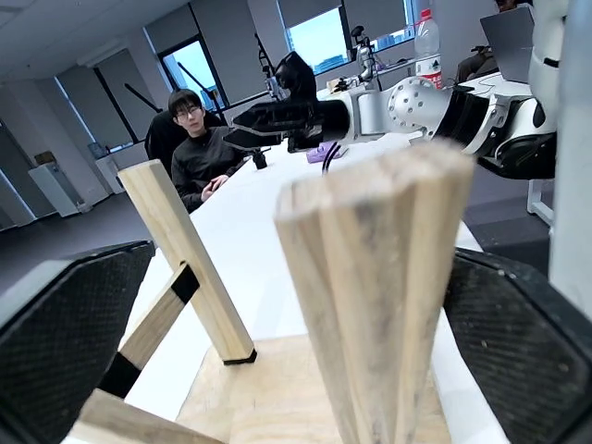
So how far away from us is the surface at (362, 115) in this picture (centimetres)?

39.3 centimetres

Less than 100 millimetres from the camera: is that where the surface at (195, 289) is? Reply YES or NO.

NO

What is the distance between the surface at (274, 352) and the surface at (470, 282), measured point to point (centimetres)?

26.2 centimetres

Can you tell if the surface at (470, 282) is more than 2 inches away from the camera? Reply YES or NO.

YES

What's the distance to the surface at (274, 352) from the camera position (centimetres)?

29.8 centimetres

